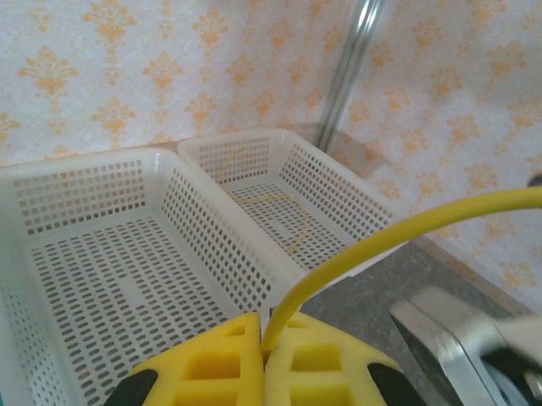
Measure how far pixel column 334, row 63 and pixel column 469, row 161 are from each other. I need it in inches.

Roughly 13.2 inches.

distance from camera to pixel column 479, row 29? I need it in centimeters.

It's about 55.0 centimeters away.

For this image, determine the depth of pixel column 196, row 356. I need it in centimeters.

The camera is 7.0 centimeters from pixel column 196, row 356.

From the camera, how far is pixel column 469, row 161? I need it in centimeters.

Estimated at 61.2 centimeters.

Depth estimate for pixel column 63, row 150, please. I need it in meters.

It's about 0.447 meters away.

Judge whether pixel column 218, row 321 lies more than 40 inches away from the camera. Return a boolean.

False

